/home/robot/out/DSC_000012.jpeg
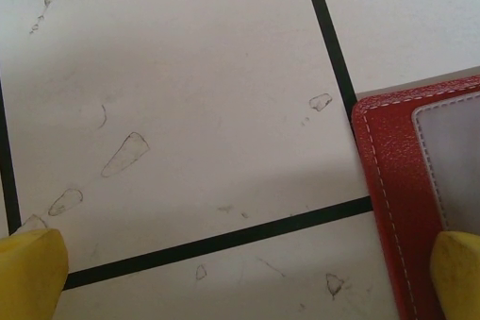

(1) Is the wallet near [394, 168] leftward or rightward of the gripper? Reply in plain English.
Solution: Right!
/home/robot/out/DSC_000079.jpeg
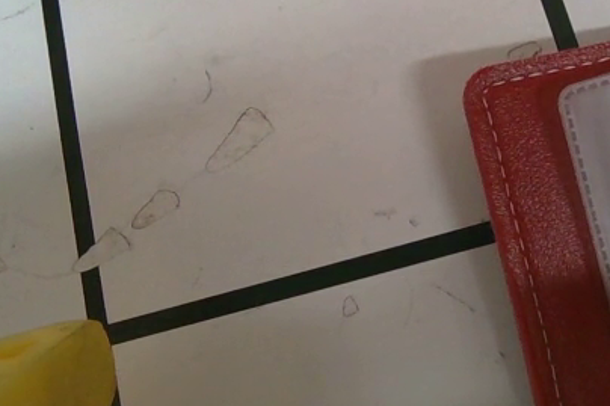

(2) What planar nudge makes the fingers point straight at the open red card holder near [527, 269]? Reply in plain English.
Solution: 2.0 centimetres right and 1.0 centimetres up, roughly.
